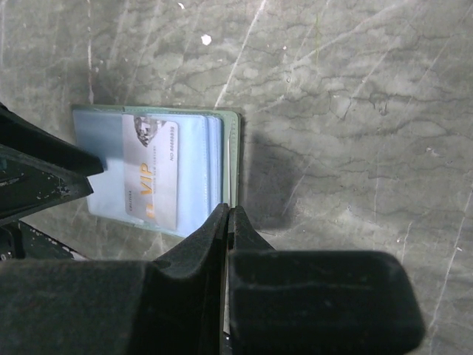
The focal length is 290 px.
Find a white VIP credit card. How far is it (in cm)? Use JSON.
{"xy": [150, 138], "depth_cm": 21.7}
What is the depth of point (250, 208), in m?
0.20
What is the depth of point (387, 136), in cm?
15.5
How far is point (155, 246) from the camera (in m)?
0.26
